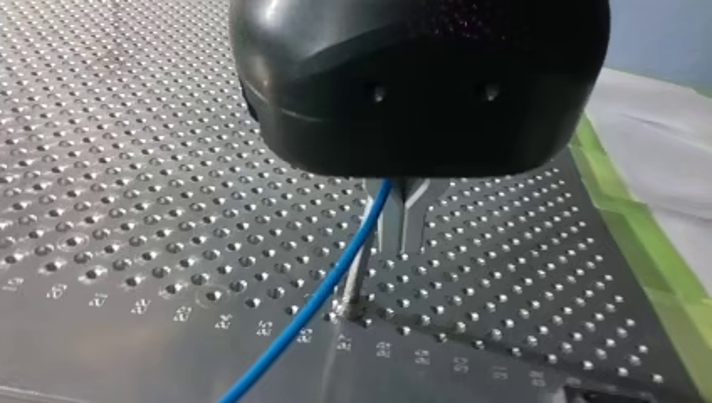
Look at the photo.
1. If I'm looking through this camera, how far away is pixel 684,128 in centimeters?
Approx. 66.6 cm.
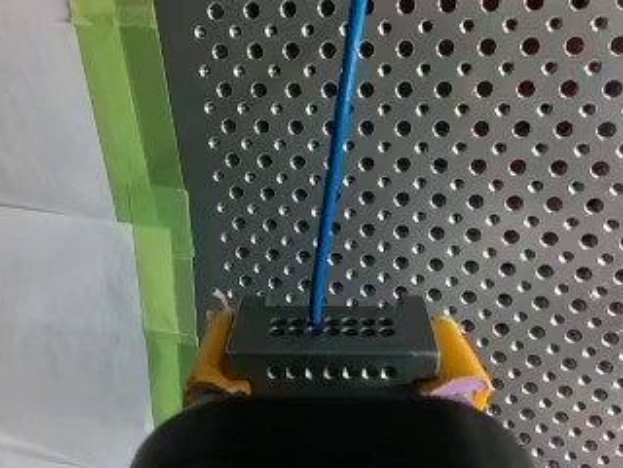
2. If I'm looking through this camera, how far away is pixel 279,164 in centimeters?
Approx. 34.1 cm.
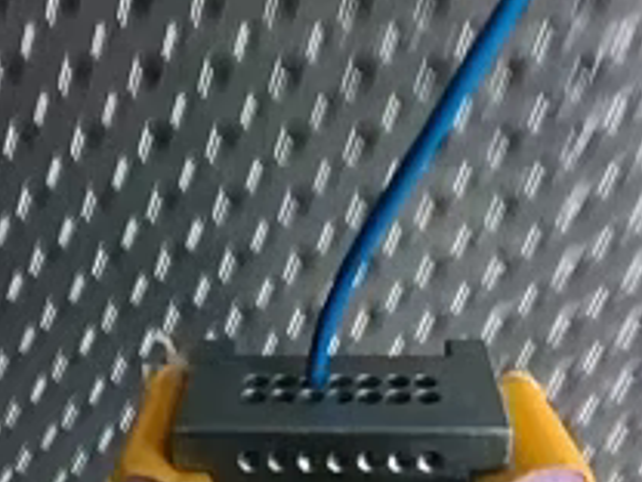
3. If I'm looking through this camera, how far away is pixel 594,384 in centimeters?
Approx. 28.9 cm.
